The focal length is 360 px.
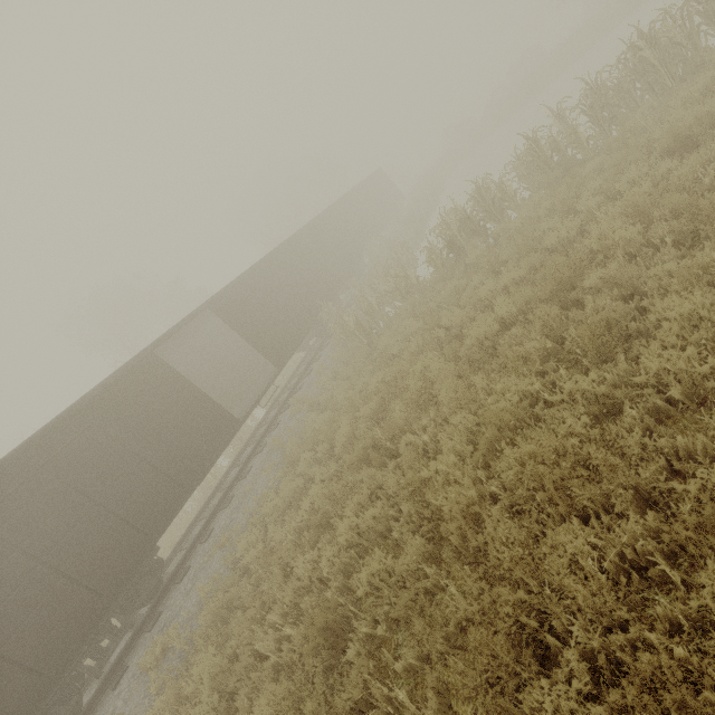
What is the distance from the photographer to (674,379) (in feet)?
12.5

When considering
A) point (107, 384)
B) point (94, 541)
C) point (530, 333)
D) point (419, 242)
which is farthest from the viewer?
point (419, 242)

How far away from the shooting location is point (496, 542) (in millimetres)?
3445

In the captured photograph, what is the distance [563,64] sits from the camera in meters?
27.2

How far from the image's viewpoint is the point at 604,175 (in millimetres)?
8125

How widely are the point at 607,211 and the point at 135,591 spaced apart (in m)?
13.3

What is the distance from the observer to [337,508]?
6551 mm

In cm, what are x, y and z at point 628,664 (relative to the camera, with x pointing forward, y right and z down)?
(254, 192, 218)

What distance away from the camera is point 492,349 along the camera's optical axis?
6.72 metres

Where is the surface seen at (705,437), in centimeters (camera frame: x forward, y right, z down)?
(302, 294, 68)

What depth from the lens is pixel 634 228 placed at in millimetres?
5477

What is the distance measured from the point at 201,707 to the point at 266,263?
47.5 feet

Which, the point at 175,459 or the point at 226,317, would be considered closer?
the point at 175,459

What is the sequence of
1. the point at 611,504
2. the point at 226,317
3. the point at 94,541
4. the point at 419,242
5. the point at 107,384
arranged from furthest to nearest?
the point at 419,242 > the point at 226,317 > the point at 107,384 > the point at 94,541 > the point at 611,504

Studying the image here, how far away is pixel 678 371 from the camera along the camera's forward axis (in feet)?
11.5

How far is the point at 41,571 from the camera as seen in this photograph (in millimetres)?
7145

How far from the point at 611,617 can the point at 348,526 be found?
3.48m

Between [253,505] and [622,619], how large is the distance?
862cm

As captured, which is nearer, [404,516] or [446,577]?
[446,577]

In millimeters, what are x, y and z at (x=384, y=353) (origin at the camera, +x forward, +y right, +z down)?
(10359, 793, -113)

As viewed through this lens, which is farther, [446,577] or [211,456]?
[211,456]

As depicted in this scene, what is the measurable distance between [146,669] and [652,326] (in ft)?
34.2
